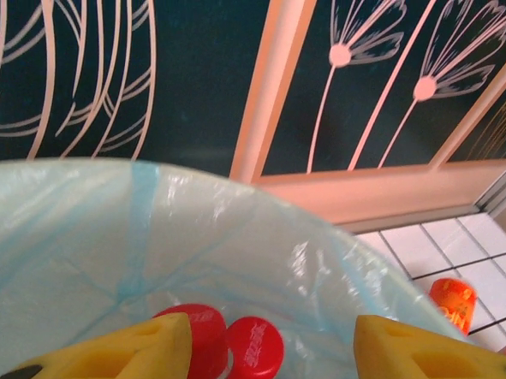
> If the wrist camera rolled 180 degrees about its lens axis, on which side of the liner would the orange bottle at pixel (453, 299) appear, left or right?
left
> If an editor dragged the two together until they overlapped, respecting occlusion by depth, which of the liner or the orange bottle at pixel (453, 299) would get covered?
the orange bottle
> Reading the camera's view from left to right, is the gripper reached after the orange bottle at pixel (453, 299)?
no
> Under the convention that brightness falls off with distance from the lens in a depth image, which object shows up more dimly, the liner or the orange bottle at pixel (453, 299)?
the orange bottle
